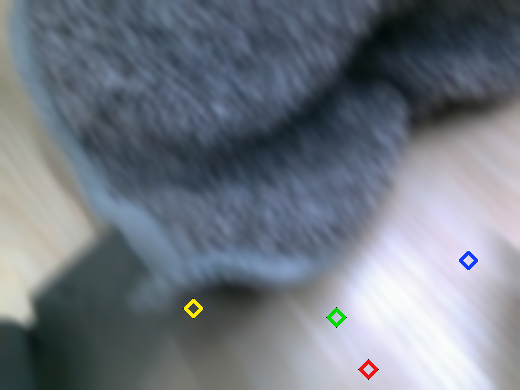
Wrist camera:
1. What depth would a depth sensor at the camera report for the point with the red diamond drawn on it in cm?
9.1
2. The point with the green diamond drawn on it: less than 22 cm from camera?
Yes
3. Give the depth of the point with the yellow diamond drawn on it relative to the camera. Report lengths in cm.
10.3
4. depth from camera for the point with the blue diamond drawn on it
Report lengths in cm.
9.9
